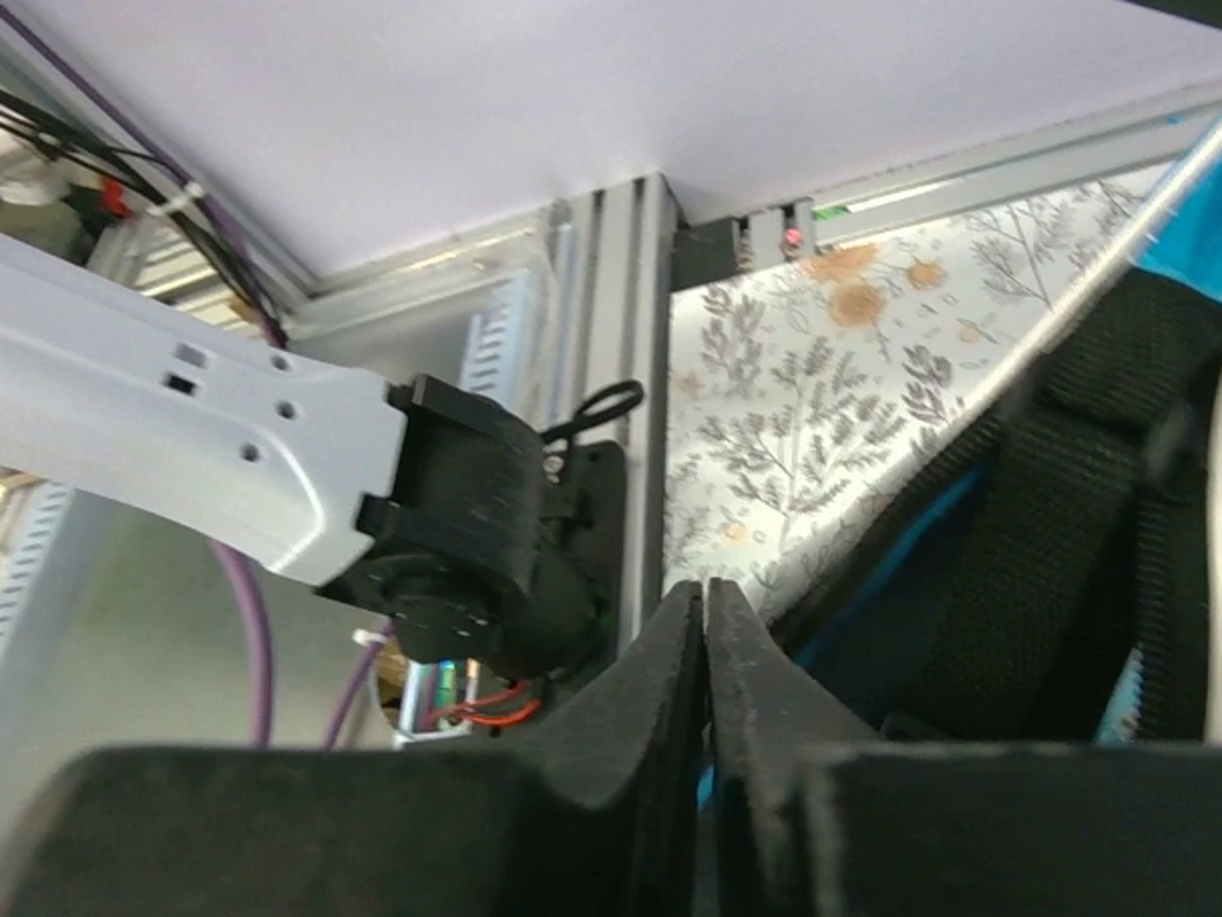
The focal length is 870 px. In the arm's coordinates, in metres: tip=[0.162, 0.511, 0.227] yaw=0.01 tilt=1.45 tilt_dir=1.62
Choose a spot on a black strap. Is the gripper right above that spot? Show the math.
Black strap: pixel (1036, 626)
Where the gripper would land: (913, 837)
Offset right in the image ~ 0.052 m
Offset up in the image ~ -0.013 m (measured parallel to the ground, though from here the point appears above the landing spot)
Image right, in the arm's axes = (cos(yaw), sin(yaw)) = (cos(0.01), sin(0.01)) = (1.000, 0.010)
Image up, in the arm's axes = (-sin(yaw), cos(yaw)) = (-0.010, 1.000)
Move = offset right * image right + offset up * image up = 0.052 * (1.000, 0.010) + (-0.013) * (-0.010, 1.000) = (0.052, -0.012) m
New position = tip + move = (0.162, 0.511) + (0.052, -0.012) = (0.214, 0.499) m
Distance to move = sqrt(0.052**2 + (-0.012)**2) = 0.053 m
Lined up (within 0.02 m)? 0.053 >= 0.02, so no
